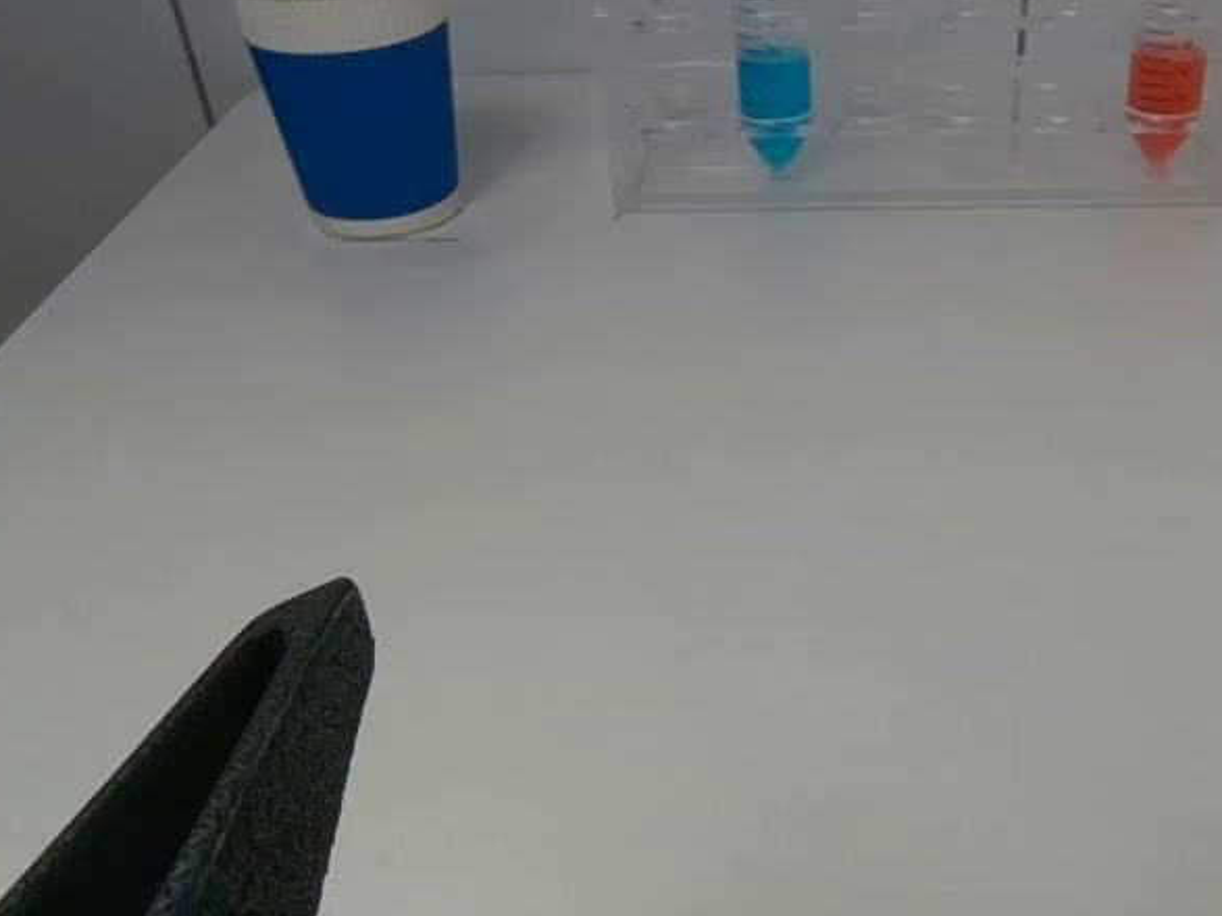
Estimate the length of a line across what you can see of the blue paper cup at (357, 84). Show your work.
True span ≈ 6.6 cm
Opposite edges: (265, 91), (450, 78)
Span in pixels = √((450 − 265)² + (91 − 78)²) = 185 px
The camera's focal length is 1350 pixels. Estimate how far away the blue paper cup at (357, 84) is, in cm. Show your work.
Depth = focal length × true span ÷ span in pixels = 1350 × 6.6 ÷ 185 = 48.2 cm
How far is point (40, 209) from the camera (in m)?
0.733
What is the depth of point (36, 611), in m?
0.348
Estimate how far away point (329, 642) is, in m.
0.110
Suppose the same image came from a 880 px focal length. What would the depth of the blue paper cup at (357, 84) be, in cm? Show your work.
Depth = focal length × true span ÷ span in pixels = 880 × 6.6 ÷ 185 = 31.4 cm
